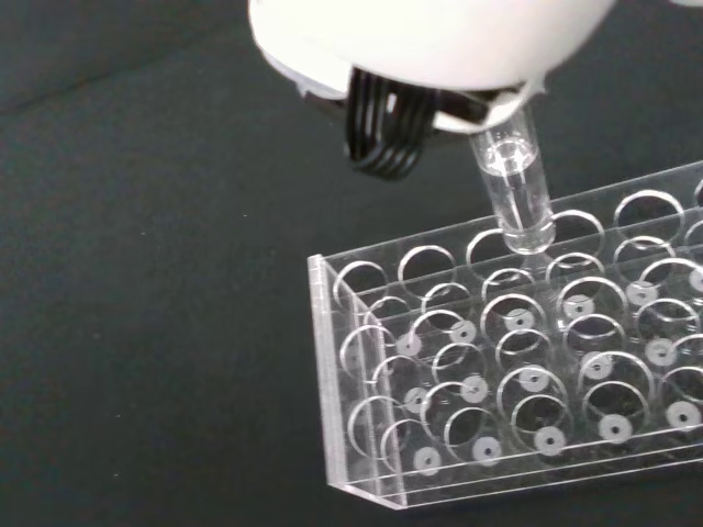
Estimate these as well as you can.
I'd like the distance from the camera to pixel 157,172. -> 38.5 cm, roughly.
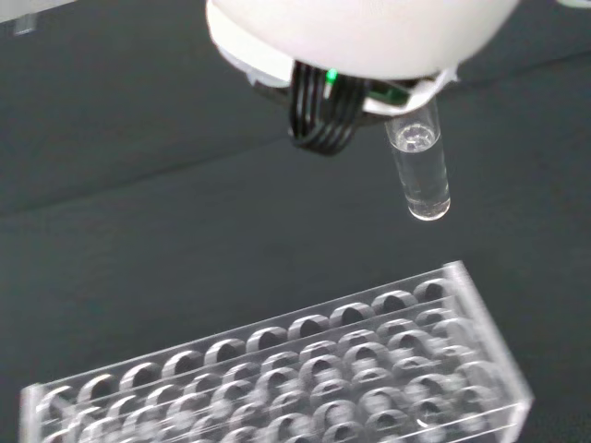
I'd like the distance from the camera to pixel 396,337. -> 36.6 cm, roughly.
